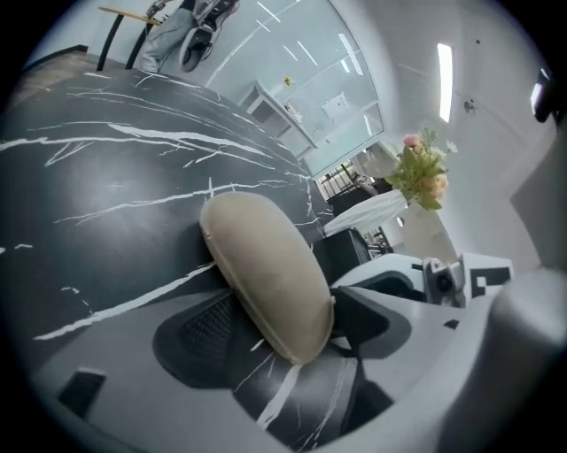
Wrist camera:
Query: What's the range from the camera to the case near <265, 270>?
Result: I'd say 77 millimetres.
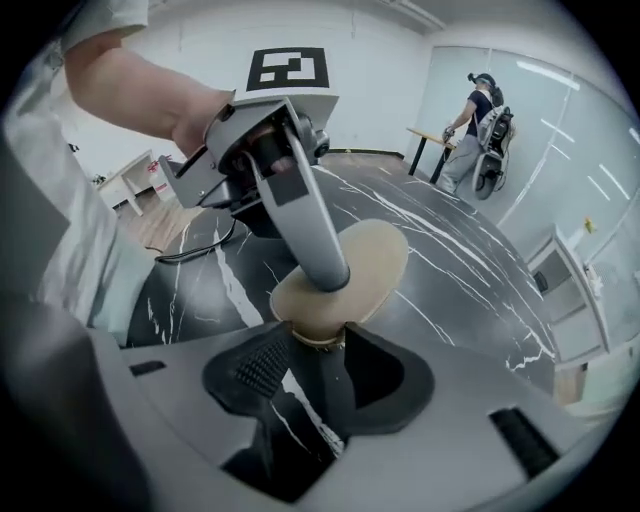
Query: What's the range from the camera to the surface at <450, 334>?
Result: I'd say 131 millimetres.
